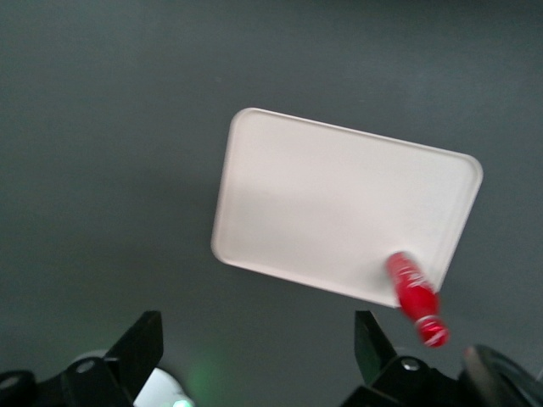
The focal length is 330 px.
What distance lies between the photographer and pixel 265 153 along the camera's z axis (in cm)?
50.9

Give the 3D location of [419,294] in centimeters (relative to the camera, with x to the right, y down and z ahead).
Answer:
(17.8, 11.2, 40.1)

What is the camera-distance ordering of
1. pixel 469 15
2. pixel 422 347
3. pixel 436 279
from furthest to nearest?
pixel 422 347 > pixel 436 279 > pixel 469 15

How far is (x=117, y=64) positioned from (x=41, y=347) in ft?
1.954

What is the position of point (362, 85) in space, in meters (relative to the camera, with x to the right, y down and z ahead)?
(0.125, -0.170, 0.466)

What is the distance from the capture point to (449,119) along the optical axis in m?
0.462

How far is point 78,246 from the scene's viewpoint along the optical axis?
1.972 feet

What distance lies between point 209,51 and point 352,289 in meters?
0.439

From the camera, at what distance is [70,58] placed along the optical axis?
0.513 metres

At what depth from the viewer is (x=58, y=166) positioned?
0.564 m

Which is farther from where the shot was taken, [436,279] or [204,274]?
[204,274]

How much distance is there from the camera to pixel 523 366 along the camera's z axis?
0.542 metres

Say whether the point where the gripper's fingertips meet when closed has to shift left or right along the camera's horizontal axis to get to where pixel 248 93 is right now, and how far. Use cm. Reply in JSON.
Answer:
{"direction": "left", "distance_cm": 3.1}

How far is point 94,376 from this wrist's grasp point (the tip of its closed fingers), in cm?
7.4

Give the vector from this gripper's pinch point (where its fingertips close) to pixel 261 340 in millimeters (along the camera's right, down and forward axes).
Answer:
(-15, 198, 444)

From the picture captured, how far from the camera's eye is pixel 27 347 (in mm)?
682

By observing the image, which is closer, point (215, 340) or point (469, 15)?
point (469, 15)

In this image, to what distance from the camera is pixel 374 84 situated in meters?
0.464

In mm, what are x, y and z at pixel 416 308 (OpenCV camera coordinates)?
(168, 125, 389)

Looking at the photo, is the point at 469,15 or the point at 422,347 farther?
the point at 422,347

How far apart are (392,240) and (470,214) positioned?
0.395ft

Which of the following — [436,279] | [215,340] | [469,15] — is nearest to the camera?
[469,15]

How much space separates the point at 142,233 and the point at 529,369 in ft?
2.290

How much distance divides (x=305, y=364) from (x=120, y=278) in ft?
1.235

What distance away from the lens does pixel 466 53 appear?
1.440 feet

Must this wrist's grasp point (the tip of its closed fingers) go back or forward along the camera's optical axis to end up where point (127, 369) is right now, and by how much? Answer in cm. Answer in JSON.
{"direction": "back", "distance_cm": 4.4}

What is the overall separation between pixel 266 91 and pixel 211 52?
0.100 m
